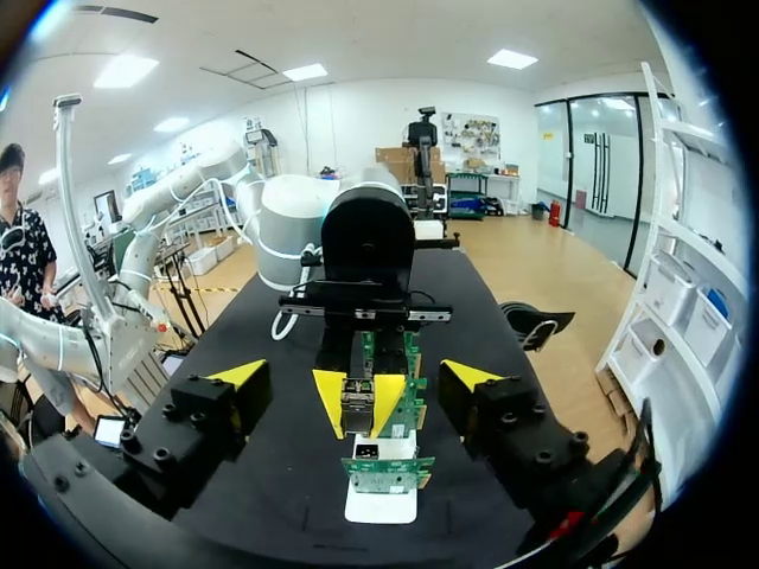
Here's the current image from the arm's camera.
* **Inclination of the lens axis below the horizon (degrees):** 30 degrees
